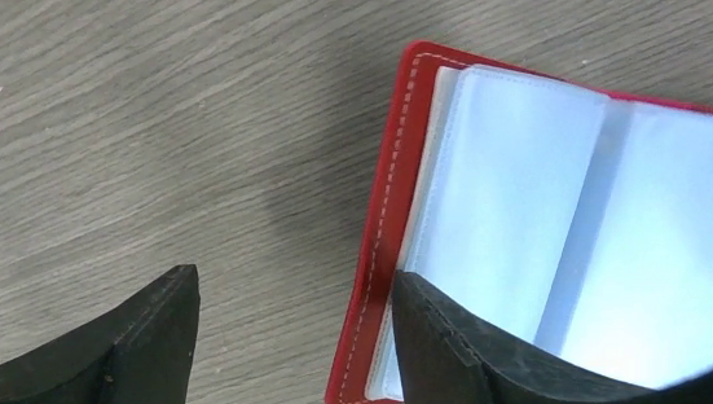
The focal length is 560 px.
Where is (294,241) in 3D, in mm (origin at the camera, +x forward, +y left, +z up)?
(193, 22, -14)

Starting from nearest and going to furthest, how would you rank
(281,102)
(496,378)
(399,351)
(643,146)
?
1. (496,378)
2. (399,351)
3. (643,146)
4. (281,102)

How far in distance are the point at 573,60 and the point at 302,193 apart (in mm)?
95

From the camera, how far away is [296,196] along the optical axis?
0.190m

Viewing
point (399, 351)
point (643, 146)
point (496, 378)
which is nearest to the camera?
point (496, 378)

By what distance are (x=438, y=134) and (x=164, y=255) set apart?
0.108 meters

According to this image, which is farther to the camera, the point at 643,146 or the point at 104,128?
the point at 104,128

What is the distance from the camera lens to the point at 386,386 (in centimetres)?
16.1

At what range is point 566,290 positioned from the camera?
0.170 meters

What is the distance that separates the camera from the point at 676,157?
0.161m

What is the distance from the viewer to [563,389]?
7.4 centimetres

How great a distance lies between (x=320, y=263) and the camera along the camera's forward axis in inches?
7.66

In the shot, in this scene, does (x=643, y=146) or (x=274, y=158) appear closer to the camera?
(x=643, y=146)

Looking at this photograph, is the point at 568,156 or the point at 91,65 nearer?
the point at 568,156

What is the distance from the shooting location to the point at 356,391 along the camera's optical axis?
0.163 m

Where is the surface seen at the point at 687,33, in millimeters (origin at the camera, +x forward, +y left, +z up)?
(177, -98, 50)

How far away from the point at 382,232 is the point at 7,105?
14.3 cm

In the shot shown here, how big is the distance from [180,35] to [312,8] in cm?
4.5

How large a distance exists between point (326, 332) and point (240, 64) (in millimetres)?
98

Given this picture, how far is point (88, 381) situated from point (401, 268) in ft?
0.317

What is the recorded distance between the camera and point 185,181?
0.191m

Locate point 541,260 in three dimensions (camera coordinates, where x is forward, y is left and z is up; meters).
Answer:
(0.167, -0.053, -0.017)

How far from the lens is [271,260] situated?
195 millimetres
